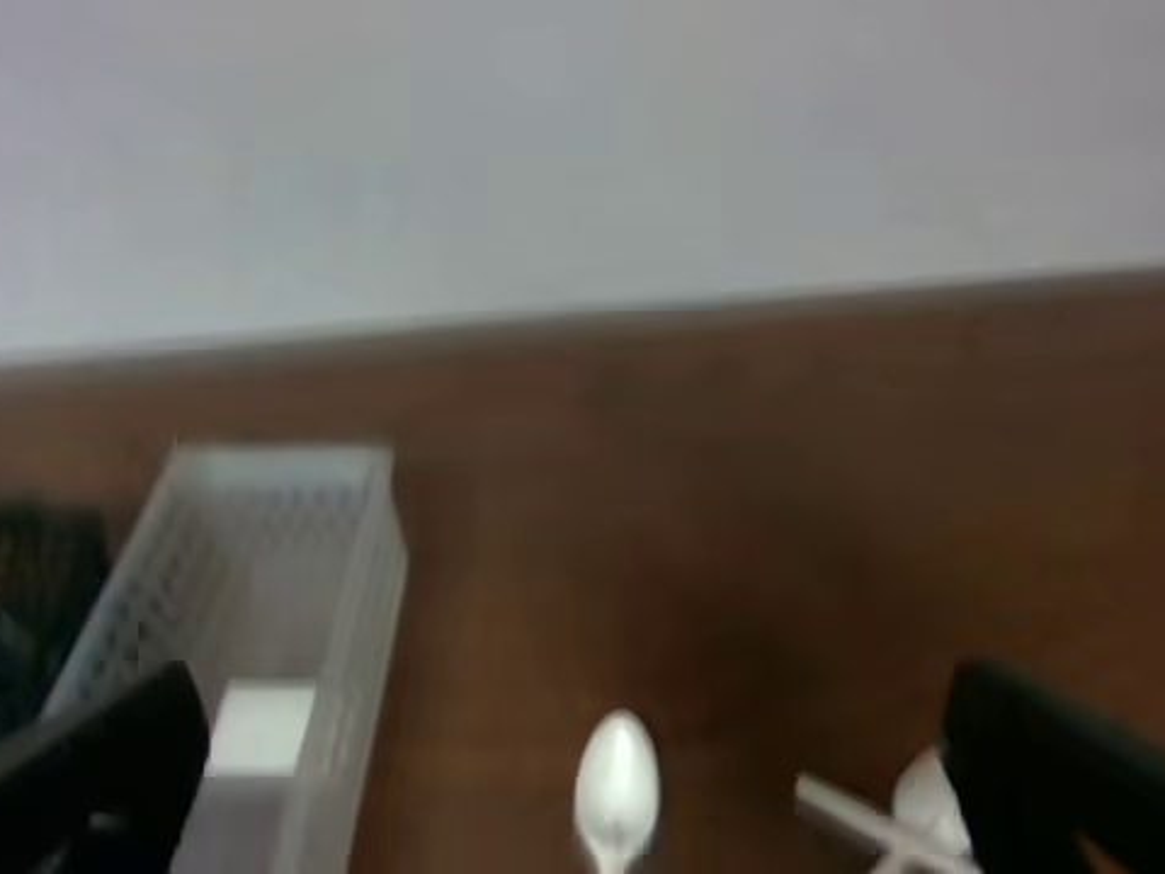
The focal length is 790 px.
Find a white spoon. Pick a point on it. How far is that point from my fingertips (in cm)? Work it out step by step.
Where the fingertips would meet: pixel (556, 723), depth ≈ 9.5 cm
White spoon: pixel (617, 775), depth ≈ 36.9 cm
Ahead = object depth − fingertip depth = 36.9 − 9.5 = 27.4 cm
Right of the fingertips ≈ 2.8 cm
Down from the fingertips ≈ 12.6 cm
Distance = √(ahead² + right² + down²) = √(27.4² + 2.8² + 12.6²) = 30.3 cm
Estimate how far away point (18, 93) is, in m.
0.477
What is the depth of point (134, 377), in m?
0.617
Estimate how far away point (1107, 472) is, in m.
0.469
